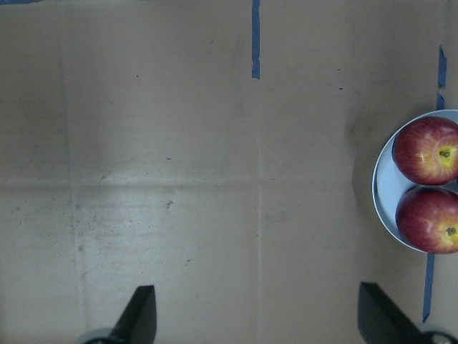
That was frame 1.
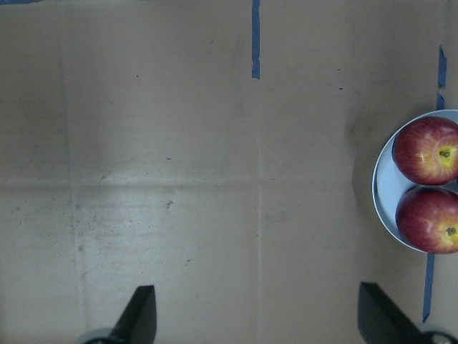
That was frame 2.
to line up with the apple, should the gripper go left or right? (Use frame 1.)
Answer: Right.
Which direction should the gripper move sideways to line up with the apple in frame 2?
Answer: Right.
